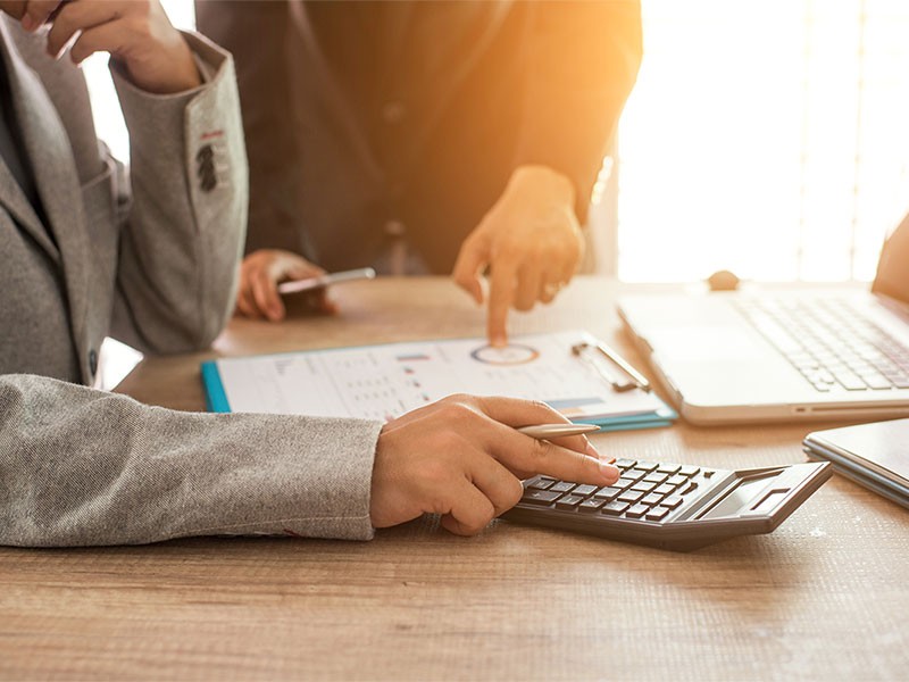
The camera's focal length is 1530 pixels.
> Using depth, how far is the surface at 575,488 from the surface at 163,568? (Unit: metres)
~0.221 m
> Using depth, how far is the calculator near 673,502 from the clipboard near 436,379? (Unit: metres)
~0.269 m
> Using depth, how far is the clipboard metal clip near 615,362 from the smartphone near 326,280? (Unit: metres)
~0.314 m
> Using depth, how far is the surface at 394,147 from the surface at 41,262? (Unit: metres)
~0.613 m
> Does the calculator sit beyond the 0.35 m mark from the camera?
yes
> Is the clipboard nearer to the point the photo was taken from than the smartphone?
yes
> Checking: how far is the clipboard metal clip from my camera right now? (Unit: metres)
~1.044 m
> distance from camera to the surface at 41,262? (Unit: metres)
~1.006 m
